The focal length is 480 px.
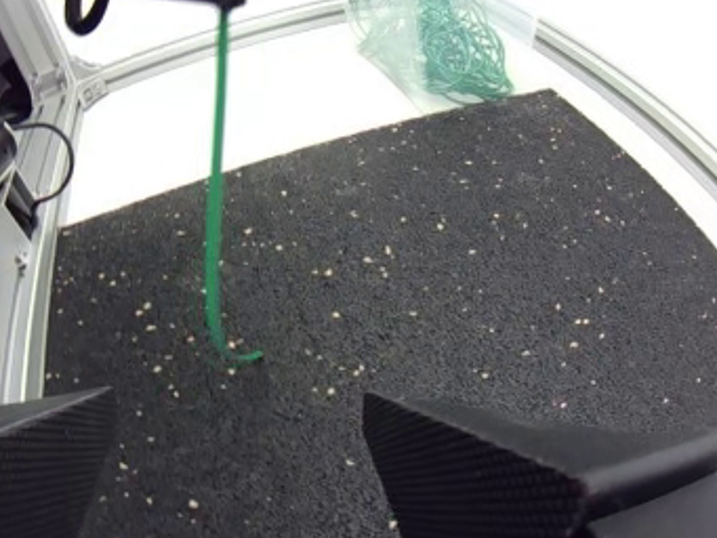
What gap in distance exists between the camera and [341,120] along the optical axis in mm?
520

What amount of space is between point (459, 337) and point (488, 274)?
6.1cm

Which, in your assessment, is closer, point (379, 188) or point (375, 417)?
point (375, 417)

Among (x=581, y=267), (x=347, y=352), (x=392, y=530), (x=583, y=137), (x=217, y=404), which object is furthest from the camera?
(x=583, y=137)

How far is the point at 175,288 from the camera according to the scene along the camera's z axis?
36.3 cm

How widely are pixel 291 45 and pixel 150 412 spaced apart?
0.597 meters

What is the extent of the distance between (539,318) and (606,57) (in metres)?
0.440

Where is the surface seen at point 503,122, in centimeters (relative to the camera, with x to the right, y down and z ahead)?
(16.2, -15.3, 48.3)

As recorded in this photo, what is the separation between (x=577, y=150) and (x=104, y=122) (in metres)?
0.610

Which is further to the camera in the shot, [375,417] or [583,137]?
[583,137]

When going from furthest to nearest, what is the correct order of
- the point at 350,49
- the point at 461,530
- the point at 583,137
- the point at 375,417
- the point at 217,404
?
the point at 350,49 → the point at 583,137 → the point at 217,404 → the point at 375,417 → the point at 461,530

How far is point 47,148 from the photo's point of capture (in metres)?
0.500

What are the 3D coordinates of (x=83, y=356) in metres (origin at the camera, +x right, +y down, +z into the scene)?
(-0.212, 0.069, 0.324)

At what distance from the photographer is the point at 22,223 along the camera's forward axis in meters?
0.370

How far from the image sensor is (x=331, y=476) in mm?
263

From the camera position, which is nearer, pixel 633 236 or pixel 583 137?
pixel 633 236

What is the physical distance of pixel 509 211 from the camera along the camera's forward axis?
396 millimetres

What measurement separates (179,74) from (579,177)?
58.0 centimetres

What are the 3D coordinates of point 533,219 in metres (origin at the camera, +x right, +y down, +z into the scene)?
(0.151, -0.041, 0.389)

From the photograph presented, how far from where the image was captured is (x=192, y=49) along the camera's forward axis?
0.674 m

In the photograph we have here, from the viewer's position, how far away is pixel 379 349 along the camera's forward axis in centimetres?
31.8

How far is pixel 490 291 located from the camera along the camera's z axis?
345mm

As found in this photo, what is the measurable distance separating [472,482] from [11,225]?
1.445 ft
